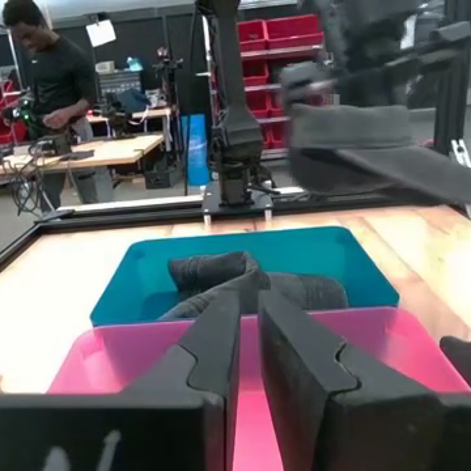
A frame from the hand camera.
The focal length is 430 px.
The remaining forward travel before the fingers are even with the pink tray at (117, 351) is 19.9 centimeters.
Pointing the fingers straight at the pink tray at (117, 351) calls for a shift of 8.9 centimeters left and 14.9 centimeters down.
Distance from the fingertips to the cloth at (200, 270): 40.1 centimeters.
